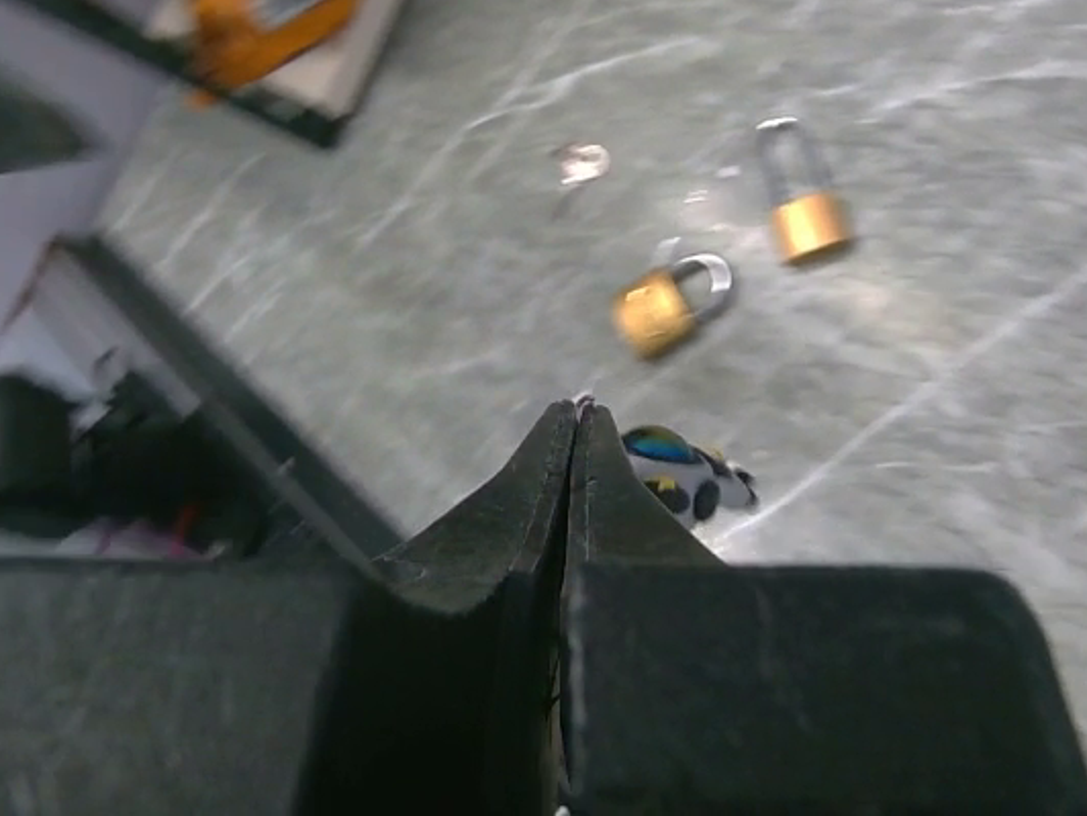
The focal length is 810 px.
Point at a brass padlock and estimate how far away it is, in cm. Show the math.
Location: (654, 315)
Edge pixels: (623, 335), (727, 263)
Apparent span = √((727 − 623)² + (335 − 263)²) = 126 px
True span ≈ 6.1 cm
Distance = focal length × true span ÷ apparent span = 810 × 6.1 ÷ 126 = 39.2 cm
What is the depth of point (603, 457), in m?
0.114
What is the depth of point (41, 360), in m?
0.675
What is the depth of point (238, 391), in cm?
54.7
